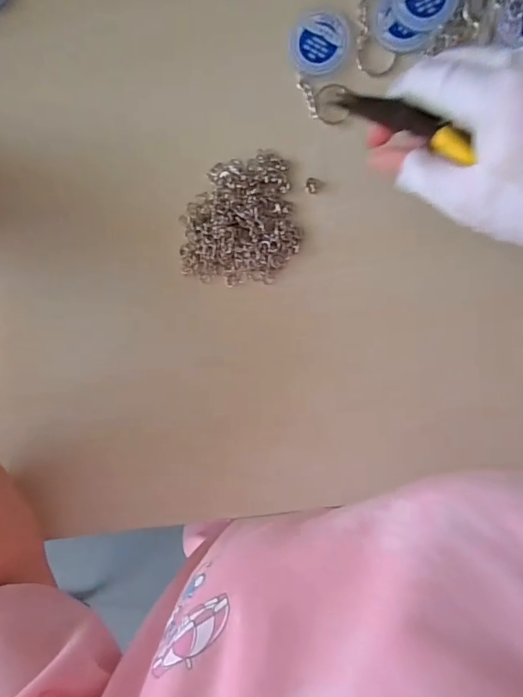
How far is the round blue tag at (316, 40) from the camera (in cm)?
28.7
